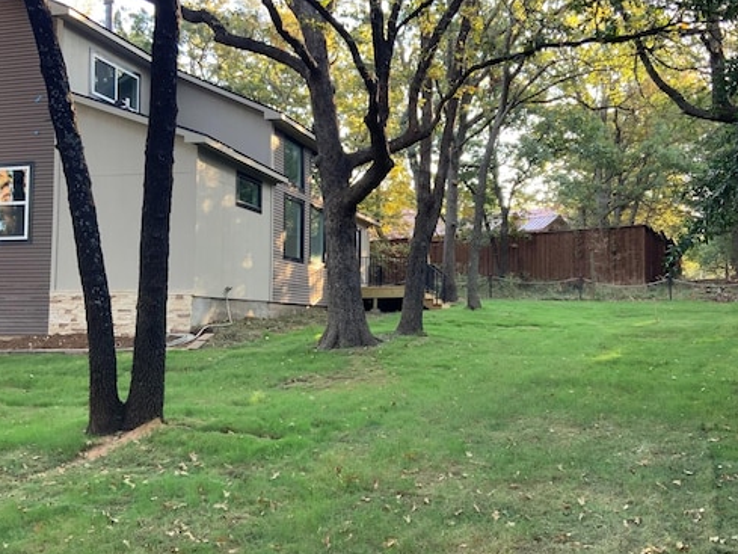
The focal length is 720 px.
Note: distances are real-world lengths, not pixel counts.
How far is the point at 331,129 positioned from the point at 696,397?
23.1 feet

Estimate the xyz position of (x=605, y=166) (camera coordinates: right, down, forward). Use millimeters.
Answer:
(9612, -4469, 28582)

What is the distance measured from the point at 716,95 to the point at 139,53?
39.6 ft

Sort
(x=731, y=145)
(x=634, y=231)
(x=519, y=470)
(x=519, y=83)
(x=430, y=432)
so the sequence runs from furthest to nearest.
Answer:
(x=634, y=231) → (x=519, y=83) → (x=731, y=145) → (x=430, y=432) → (x=519, y=470)

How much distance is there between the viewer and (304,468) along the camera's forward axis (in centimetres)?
516

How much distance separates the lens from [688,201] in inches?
283

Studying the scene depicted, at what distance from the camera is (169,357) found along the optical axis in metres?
11.0

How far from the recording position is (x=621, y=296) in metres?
24.1

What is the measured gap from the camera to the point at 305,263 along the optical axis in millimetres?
18734

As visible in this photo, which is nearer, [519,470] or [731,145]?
[519,470]

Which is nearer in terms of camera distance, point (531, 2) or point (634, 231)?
point (531, 2)

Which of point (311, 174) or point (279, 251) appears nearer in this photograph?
point (279, 251)

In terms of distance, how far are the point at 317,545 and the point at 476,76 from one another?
40.0 feet

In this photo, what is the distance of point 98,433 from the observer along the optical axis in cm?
599

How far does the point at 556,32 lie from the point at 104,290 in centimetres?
732

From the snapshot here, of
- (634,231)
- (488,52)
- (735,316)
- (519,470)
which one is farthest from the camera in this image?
(634,231)

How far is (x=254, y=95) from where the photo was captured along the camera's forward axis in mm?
27394

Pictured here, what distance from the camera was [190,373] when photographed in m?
9.59

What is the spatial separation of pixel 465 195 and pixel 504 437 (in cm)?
2644

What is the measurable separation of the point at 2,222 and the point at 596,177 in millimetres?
23825

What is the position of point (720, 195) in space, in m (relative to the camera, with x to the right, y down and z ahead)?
(2.97, -0.69, 5.91)

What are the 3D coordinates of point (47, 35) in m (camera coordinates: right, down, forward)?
(-2.69, -2.02, 6.11)

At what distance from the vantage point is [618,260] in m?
27.0
